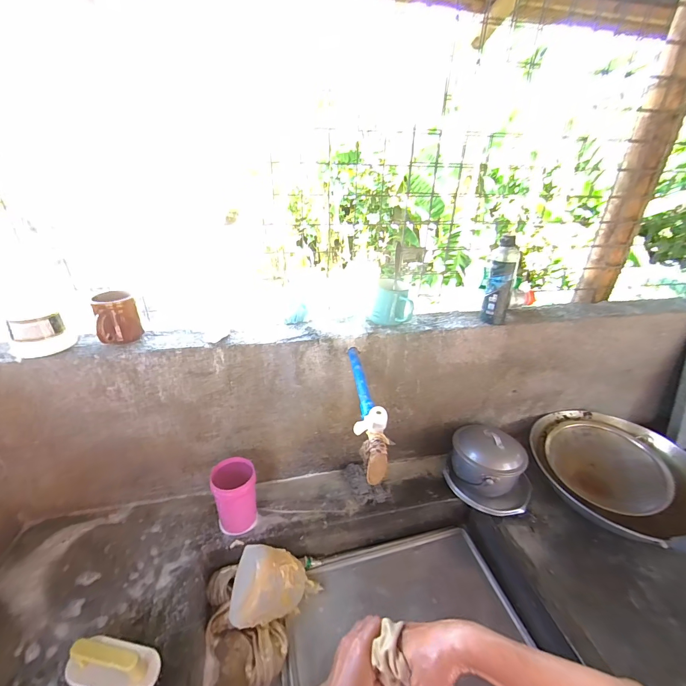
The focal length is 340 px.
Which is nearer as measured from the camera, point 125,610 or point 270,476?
point 125,610

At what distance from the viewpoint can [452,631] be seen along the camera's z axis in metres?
0.358

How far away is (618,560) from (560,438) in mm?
310

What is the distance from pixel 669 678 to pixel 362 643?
21.22 inches

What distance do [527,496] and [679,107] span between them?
90.3 centimetres

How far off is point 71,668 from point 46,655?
0.280 ft

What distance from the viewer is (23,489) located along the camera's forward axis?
70.3cm

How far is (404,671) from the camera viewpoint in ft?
1.189

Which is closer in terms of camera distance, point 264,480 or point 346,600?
point 346,600

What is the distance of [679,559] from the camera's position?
688mm

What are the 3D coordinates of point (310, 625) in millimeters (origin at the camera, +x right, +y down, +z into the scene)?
(-63, 547, 661)

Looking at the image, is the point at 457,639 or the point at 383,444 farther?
the point at 383,444

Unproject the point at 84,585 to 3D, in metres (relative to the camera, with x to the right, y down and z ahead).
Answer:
(-0.473, 0.444, 0.624)

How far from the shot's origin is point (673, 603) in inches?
24.83

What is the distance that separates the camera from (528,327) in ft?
2.602

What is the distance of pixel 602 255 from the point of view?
0.872 meters

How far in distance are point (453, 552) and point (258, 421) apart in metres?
0.554

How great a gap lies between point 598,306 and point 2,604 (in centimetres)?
139.6

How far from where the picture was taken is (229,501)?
68.8 centimetres

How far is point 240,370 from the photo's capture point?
2.238ft

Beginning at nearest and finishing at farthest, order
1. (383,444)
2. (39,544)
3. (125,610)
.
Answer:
(383,444), (125,610), (39,544)

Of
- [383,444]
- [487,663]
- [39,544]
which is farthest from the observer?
[39,544]

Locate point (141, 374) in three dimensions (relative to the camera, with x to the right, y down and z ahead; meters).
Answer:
(-0.378, 0.060, 0.640)
